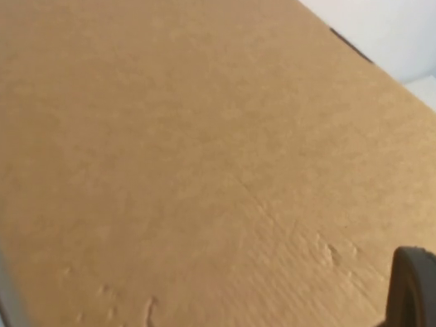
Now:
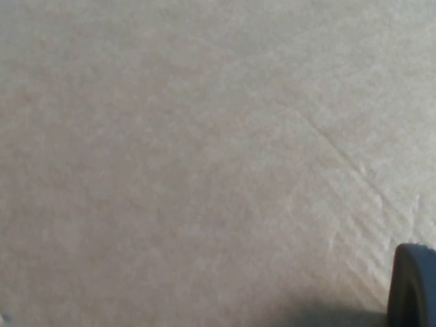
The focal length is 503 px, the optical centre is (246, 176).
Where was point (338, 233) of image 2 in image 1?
[246, 237]
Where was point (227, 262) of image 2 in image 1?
[184, 248]
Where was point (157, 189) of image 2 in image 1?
[150, 213]
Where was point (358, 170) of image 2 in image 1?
[262, 206]
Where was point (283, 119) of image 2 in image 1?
[222, 178]
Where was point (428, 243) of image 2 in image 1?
[296, 245]
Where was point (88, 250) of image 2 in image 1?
[113, 240]
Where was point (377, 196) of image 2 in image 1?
[270, 220]
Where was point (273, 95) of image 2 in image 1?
[218, 165]
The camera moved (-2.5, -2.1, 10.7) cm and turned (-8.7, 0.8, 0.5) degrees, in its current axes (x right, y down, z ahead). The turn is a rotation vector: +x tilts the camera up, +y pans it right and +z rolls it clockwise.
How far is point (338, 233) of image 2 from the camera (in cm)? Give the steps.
In image 1: (246, 237)
Lens distortion: small
With the camera's turn undone = (246, 237) rotated by (8.7, -0.8, -0.5) degrees = (239, 160)
Parallax in x = 239 - 338 = -99 px
Pixels from centre = 239 - 246 = -7 px
Depth = (focal length * move right - pixels from centre * move ahead) / parallax = (503 * (-2.5) - (-7) * 10.7) / (-99) = (-1257.5 - (-74.9)) / (-99) = -1182.6 / (-99) = 11.9 cm
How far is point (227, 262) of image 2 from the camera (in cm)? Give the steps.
In image 1: (184, 248)
Lens distortion: small
With the camera's turn undone = (184, 248) rotated by (8.7, -0.8, -0.5) degrees = (178, 172)
Parallax in y = 172 - 262 = -90 px
Pixels from centre = 172 - 176 = -4 px
Depth = (focal length * move down - pixels from centre * move ahead) / parallax = (503 * (-2.1) - (-4) * 10.7) / (-90) = (-1056.3 - (-42.8)) / (-90) = -1013.5 / (-90) = 11.3 cm
